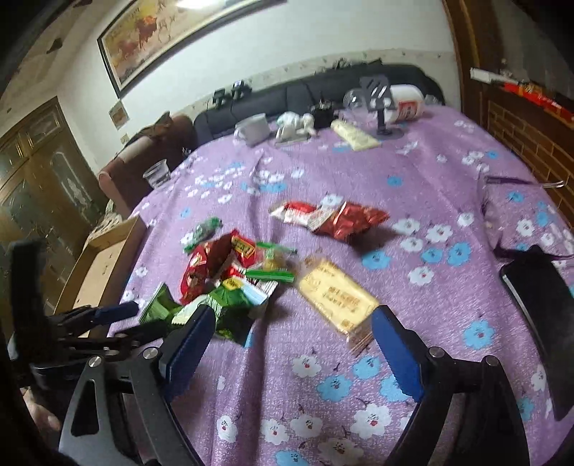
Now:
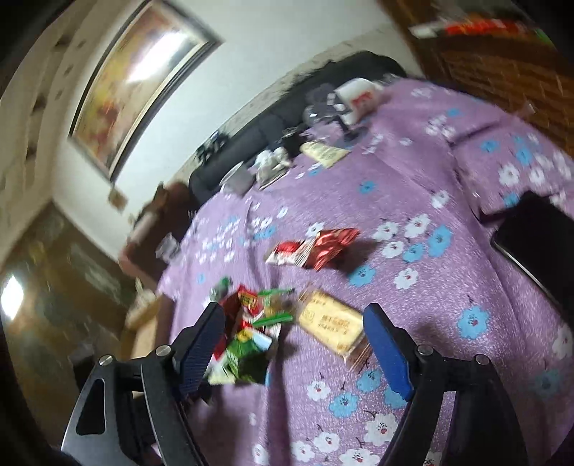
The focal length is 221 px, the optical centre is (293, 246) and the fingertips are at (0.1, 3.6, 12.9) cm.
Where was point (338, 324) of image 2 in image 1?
[346, 300]
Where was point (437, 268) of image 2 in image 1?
[452, 276]
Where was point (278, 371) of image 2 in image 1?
[262, 334]
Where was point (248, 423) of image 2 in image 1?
[214, 386]
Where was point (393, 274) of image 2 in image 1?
[408, 268]
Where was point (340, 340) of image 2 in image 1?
[347, 316]
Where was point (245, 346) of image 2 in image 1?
[233, 295]
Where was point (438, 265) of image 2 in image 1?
[454, 274]
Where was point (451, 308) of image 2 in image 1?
[461, 316]
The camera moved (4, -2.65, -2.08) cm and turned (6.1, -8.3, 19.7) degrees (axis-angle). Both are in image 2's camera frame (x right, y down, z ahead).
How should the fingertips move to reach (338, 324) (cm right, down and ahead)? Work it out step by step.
Same point in image 1: (346, 300)
Lens distortion: small
Corrected for the turn = (346, 300) rotated by (-6.1, 8.3, -19.7) degrees = (404, 300)
Parallax in x = 404 − 338 = 66 px
Pixels from centre = 404 − 293 = 111 px
Depth = (focal length × move right − pixels from centre × move ahead) / parallax = (221 × 4 − 111 × (-2.08)) / 66 = (884 − (-230.88)) / 66 = 1114.88 / 66 = 16.9 cm
Right of the camera ≈ 3.7 cm
Down from the camera ≈ 6.3 cm
Offset = (right, down, depth) − fingertips = (3.7, 6.3, 16.9) − (0.1, 3.6, 12.9) = (3.6, 2.7, 4.0) cm
Would the fingertips close on that exact spot? no
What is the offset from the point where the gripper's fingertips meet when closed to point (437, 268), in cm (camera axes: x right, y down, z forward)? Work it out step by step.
Same point in image 1: (452, 276)
Lens distortion: too large to triangulate
Estimated depth ≈ 14.2 cm
Right of the camera ≈ 11.0 cm
Down from the camera ≈ 1.6 cm
Offset = (right, down, depth) − fingertips = (11.0, 1.6, 14.2) − (0.1, 3.6, 12.9) = (10.9, -2.0, 1.3) cm
Would the fingertips close on that exact spot? no
